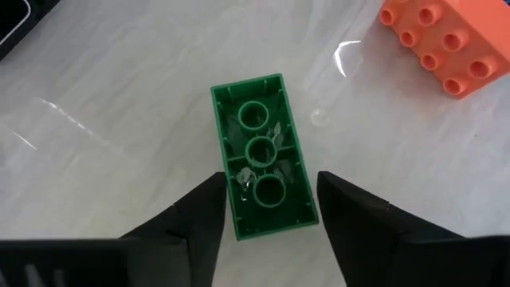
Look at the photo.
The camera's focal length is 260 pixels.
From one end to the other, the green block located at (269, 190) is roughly 63 millimetres.
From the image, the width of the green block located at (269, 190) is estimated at 30 millimetres.
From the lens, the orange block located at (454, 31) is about 107 millimetres away.
